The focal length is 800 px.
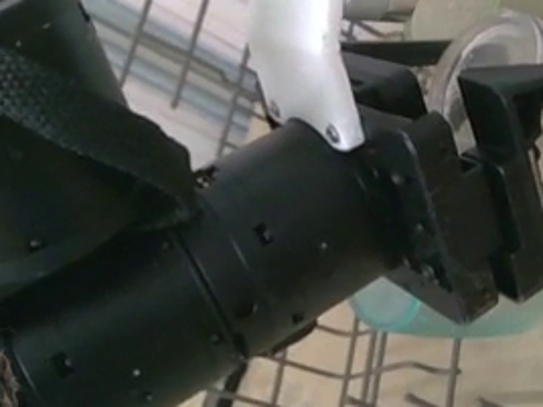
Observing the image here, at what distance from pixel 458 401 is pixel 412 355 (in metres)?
0.056

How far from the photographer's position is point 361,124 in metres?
0.220

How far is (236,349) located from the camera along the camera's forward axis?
226mm

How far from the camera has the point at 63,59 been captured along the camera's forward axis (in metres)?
0.178

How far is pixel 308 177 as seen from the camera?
227mm

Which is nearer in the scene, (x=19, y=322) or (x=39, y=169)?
(x=39, y=169)

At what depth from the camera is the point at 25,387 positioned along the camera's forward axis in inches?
8.08

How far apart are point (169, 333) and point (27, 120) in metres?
0.072

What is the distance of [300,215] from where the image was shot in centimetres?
22.5

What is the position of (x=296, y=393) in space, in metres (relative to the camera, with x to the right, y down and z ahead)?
(0.022, 0.150, 0.650)

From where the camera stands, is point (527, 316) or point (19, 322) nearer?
point (19, 322)

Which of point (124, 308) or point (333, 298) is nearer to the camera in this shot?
point (124, 308)

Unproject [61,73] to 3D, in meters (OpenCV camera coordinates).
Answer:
(-0.044, -0.028, 0.177)

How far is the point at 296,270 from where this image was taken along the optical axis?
0.225 metres

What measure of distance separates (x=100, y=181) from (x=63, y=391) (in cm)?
5.3

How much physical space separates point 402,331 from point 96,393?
20.5cm

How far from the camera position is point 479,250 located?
219 mm
